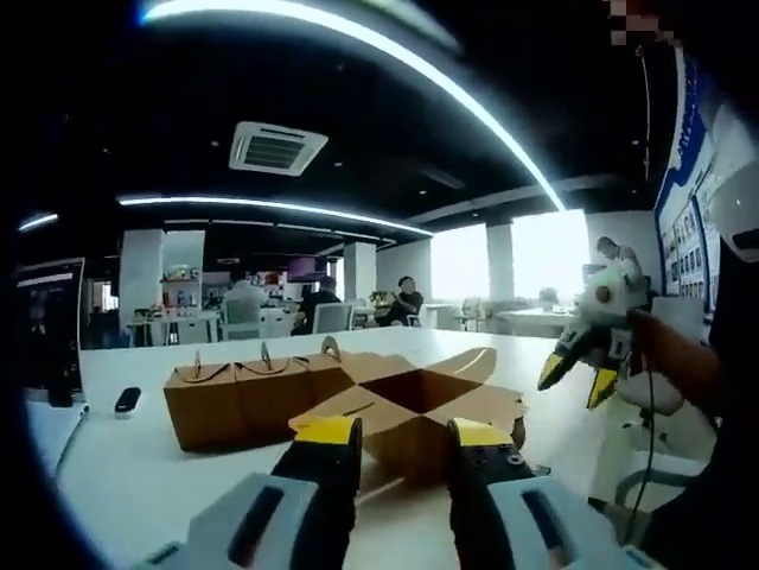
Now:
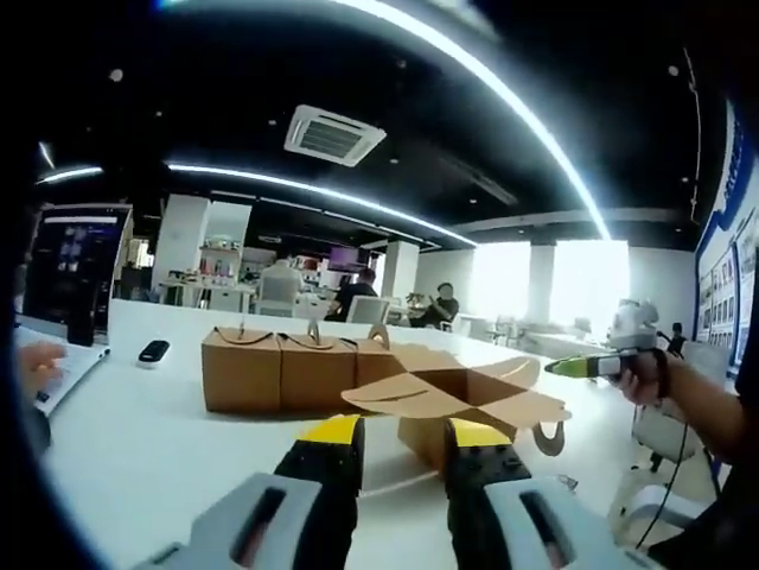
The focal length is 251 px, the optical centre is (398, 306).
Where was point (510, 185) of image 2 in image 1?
[458, 171]
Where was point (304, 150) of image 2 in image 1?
[249, 166]
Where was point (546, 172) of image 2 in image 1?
[492, 154]
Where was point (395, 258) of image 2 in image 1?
[353, 260]
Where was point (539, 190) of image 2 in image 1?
[487, 172]
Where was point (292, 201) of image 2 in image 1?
[244, 219]
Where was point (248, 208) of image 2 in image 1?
[202, 233]
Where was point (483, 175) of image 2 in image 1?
[429, 165]
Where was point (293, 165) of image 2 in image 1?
[240, 183]
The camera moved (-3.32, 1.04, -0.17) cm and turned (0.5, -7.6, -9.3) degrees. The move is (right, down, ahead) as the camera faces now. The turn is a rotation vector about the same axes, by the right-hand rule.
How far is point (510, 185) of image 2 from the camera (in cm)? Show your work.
In image 1: (458, 171)
Lens distortion: too large to triangulate
Estimated depth ~ 292.6 cm
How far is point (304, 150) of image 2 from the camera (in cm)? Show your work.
In image 1: (249, 166)
Lens distortion: too large to triangulate
Estimated depth ~ 229.4 cm
